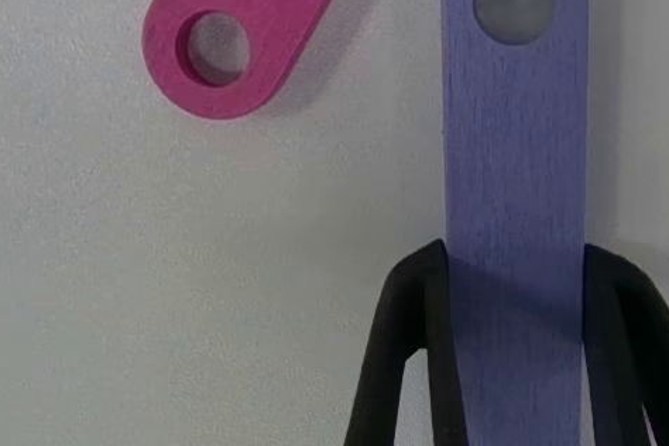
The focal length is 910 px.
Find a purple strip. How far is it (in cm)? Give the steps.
Position in the image: (515, 151)
Endpoints: (449, 255), (583, 255)
Size in pixels = 583 - 449 = 134 px
Physical size: about 1.6 cm
Depth = focal length * physical size / size in pixels = 910 * 1.6 / 134 = 10.9 cm
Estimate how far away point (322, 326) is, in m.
0.124
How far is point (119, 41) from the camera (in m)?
0.114
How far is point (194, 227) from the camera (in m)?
0.120
